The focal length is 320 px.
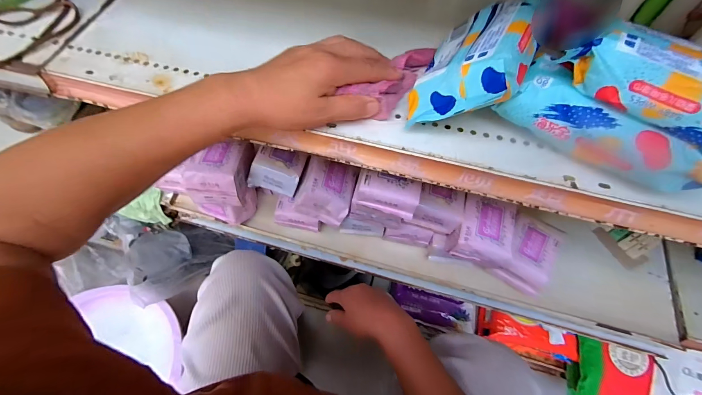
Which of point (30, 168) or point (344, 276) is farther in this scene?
point (344, 276)

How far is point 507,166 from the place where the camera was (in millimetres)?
304

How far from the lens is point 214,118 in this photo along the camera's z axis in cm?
25.5

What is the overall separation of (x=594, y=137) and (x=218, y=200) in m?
0.459

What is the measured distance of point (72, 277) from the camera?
0.825m

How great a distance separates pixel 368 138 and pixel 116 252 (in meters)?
0.952

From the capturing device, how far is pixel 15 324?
0.542ft

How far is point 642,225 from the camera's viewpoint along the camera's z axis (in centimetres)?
29.0

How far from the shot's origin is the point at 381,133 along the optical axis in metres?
0.309

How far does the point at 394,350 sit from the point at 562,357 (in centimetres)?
58.3

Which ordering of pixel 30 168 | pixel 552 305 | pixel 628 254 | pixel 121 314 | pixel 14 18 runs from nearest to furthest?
pixel 30 168 < pixel 14 18 < pixel 552 305 < pixel 628 254 < pixel 121 314

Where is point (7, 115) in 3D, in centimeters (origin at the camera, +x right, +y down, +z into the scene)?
(-68.9, -16.4, 63.7)

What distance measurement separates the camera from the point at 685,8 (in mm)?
329

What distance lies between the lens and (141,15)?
40.1 centimetres

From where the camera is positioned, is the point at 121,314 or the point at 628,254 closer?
the point at 628,254

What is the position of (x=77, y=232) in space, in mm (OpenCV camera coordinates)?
(-199, 25, 231)

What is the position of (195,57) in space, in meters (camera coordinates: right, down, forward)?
(-0.181, -0.163, 0.368)

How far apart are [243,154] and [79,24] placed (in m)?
0.244

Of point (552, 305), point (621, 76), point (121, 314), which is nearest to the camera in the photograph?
point (621, 76)

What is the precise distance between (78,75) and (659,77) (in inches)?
21.01

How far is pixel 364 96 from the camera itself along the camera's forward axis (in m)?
0.294

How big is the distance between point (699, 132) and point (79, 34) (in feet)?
2.027

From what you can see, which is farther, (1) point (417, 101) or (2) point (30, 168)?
(1) point (417, 101)
